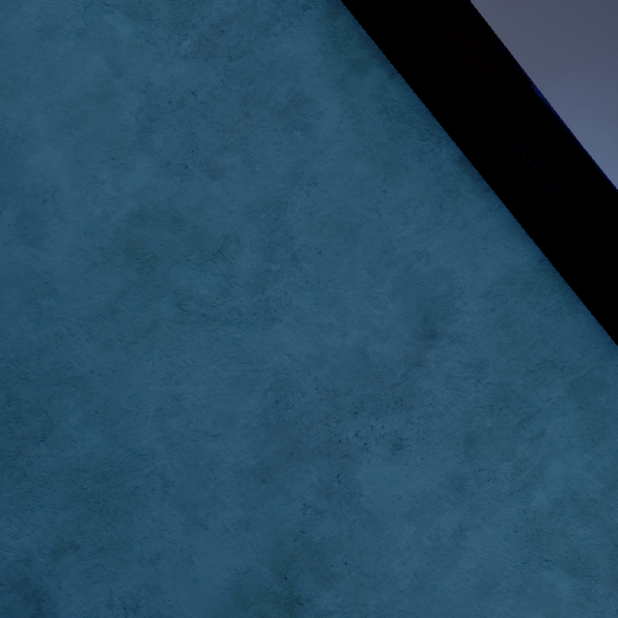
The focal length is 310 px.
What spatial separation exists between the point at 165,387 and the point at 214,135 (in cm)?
91

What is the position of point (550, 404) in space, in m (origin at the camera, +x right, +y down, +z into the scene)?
(0.85, 0.33, 1.09)

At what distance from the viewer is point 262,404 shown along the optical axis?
1084 mm

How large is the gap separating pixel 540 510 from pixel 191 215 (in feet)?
5.26

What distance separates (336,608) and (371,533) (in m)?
0.29

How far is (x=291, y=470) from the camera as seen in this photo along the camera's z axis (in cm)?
108

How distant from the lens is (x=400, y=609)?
42.3 inches

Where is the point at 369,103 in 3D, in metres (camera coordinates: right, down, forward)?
(0.22, -0.73, 1.10)

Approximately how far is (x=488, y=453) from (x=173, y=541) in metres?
1.14

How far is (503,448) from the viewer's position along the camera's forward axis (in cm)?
108

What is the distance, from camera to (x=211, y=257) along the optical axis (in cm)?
109

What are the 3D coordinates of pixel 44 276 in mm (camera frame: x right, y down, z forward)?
(-931, -114, 1090)

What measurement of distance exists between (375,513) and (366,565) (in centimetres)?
18

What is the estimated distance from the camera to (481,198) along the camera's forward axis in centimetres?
110

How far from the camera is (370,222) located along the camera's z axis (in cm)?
110

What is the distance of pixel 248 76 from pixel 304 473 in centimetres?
142

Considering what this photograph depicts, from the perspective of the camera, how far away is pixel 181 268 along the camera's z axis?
109 centimetres

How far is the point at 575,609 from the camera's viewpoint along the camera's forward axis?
108cm
